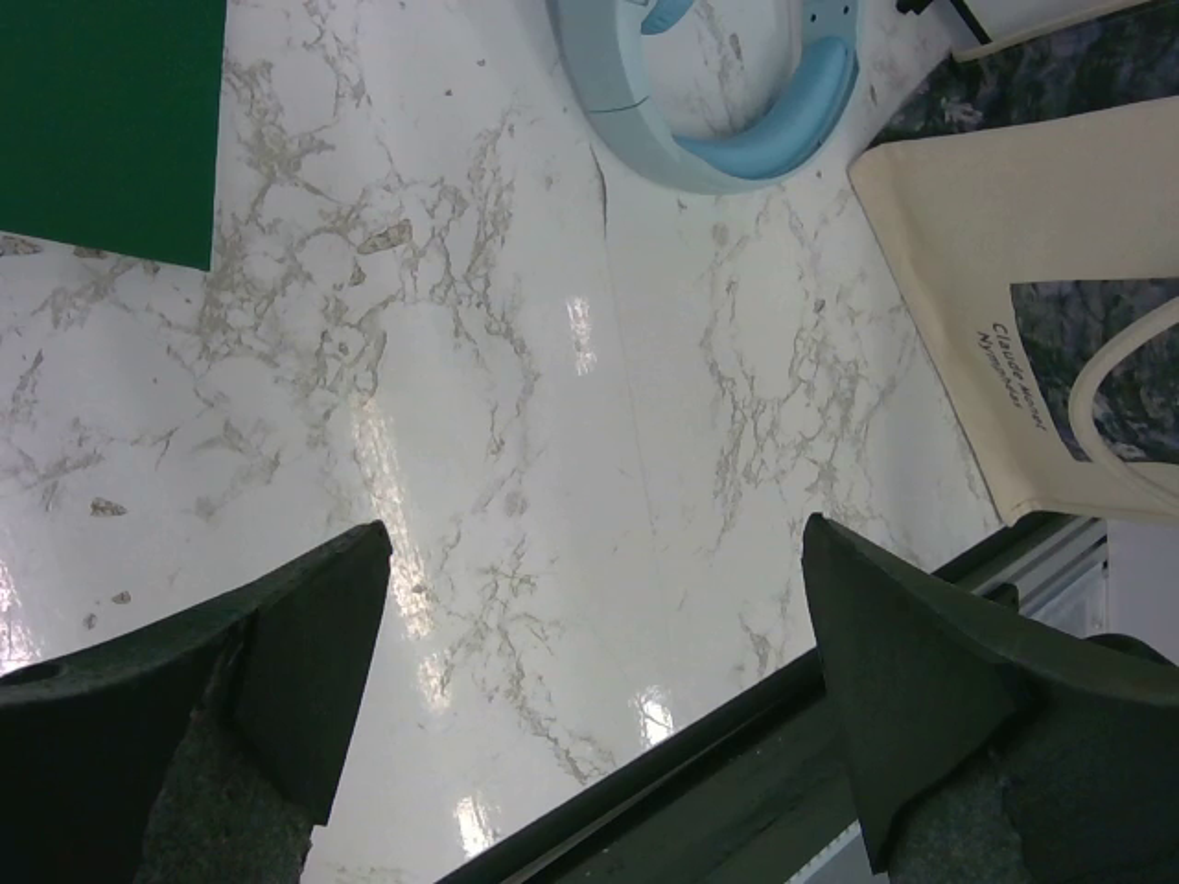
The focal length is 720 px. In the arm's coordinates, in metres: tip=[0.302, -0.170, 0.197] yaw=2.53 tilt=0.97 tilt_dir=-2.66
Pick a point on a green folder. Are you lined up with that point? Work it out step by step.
Green folder: at (107, 81)
Where the gripper would land if lowered straight down: (347, 469)
Offset right in the image ~ -0.081 m
Offset up in the image ~ 0.134 m
Image right, in the arm's axes = (cos(yaw), sin(yaw)) = (cos(2.53), sin(2.53)) = (-0.819, 0.574)
Image up, in the arm's axes = (-sin(yaw), cos(yaw)) = (-0.574, -0.819)
Move = offset right * image right + offset up * image up = -0.081 * (-0.819, 0.574) + 0.134 * (-0.574, -0.819) = (-0.011, -0.156) m
New position = tip + move = (0.302, -0.170) + (-0.011, -0.156) = (0.291, -0.326) m
Distance to move = sqrt((-0.011)**2 + (-0.156)**2) = 0.156 m
Lined up (within 0.02 m)? 0.156 >= 0.02, so no
